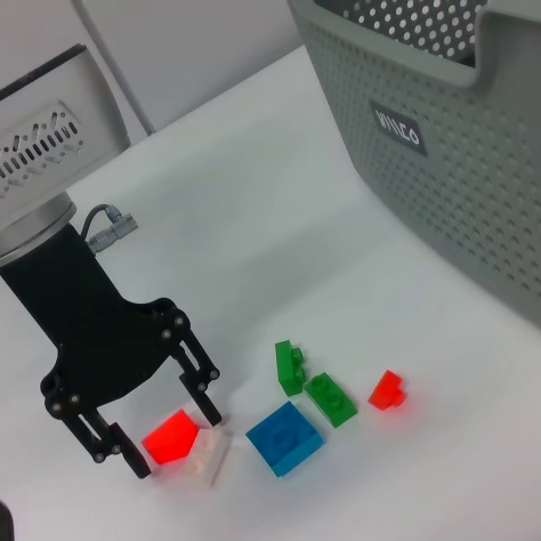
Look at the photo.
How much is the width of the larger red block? ~0.033 meters
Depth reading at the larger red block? ~0.409 meters
